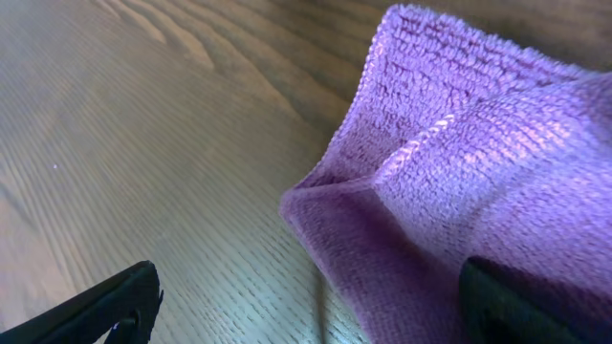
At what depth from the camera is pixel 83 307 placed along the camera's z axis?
0.069 metres

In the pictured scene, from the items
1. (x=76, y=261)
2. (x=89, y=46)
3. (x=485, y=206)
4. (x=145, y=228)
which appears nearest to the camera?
(x=485, y=206)

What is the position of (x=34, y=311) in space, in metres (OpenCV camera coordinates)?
(-0.196, 0.104, 0.225)

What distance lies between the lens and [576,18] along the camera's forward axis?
0.120 meters

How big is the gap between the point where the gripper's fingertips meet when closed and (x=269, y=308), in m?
0.063

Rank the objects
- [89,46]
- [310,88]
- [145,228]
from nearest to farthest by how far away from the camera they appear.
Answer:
1. [310,88]
2. [145,228]
3. [89,46]

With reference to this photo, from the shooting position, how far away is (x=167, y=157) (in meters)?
0.200

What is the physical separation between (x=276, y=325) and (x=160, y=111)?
159 mm

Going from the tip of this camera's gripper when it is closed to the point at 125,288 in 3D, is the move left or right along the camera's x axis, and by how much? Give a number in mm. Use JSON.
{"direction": "left", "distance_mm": 47}

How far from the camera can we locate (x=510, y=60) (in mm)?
90

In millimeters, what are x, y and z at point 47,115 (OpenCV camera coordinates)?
(-235, -51, 282)

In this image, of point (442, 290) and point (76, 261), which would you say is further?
point (76, 261)

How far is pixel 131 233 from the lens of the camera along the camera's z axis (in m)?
0.199

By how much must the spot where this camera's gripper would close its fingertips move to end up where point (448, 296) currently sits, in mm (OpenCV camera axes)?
(48, 7, 6)

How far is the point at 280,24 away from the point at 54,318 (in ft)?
0.567

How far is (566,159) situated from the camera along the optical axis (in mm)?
79

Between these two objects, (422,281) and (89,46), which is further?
(89,46)

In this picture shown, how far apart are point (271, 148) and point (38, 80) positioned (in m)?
0.293

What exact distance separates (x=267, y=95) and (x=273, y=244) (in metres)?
0.083

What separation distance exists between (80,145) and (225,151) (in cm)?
15.0

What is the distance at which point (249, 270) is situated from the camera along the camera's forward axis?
0.512 feet

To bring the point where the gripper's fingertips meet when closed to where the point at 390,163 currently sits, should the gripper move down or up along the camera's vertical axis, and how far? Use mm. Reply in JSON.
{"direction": "up", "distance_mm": 37}

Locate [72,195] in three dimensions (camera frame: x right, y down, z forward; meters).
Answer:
(-0.179, 0.019, 0.238)

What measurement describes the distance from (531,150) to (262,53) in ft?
0.486

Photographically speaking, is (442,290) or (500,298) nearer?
(500,298)

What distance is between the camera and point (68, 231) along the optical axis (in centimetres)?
22.9

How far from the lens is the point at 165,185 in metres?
0.195
